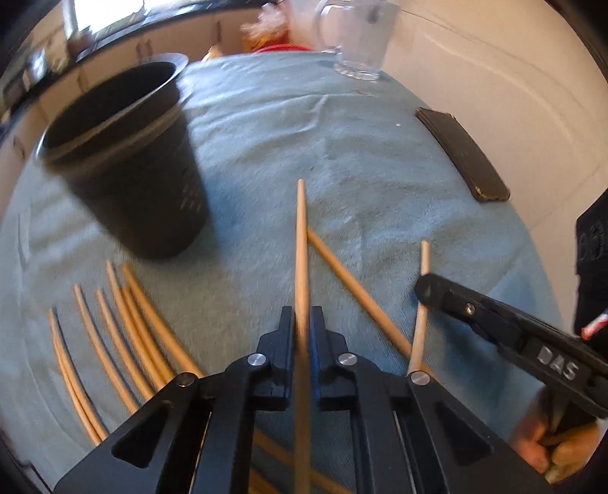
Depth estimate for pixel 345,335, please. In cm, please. Roughly 12.7 cm from the viewpoint.
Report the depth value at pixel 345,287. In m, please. The depth is 0.140 m.
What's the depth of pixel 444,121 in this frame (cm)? 24.6 cm from the camera.
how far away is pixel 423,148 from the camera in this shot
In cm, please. Pixel 423,148 sits about 21.7 cm away.
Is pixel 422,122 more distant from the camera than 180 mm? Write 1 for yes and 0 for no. 1
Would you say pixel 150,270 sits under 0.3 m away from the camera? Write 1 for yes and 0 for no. 1
